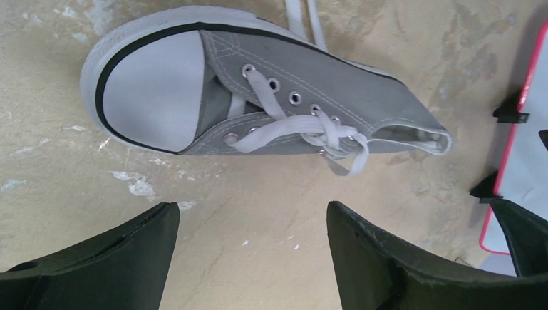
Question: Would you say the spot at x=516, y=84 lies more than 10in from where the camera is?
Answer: yep

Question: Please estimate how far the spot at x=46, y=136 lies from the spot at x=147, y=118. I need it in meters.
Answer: Around 0.07m.

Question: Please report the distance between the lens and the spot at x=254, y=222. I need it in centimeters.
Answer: It's 29cm away.

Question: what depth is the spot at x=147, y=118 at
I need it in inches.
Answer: That's 6in.

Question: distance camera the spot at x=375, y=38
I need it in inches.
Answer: I'd say 10in.

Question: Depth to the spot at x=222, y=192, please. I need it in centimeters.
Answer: I'd say 26cm.

